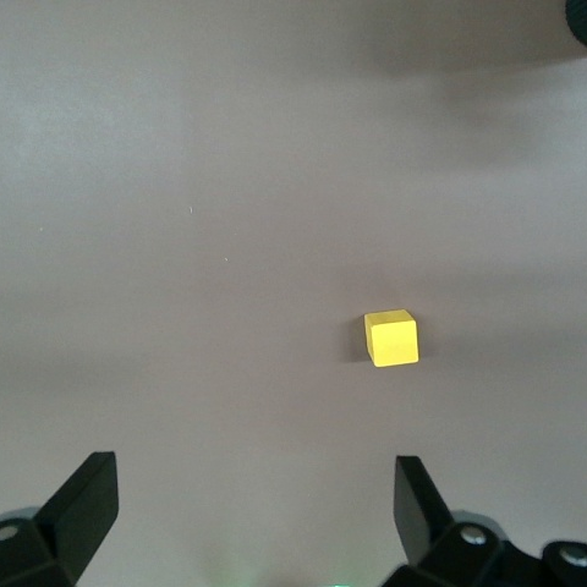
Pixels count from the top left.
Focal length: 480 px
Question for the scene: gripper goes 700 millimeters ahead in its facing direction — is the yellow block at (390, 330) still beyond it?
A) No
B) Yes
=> A
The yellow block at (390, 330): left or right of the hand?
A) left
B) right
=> B
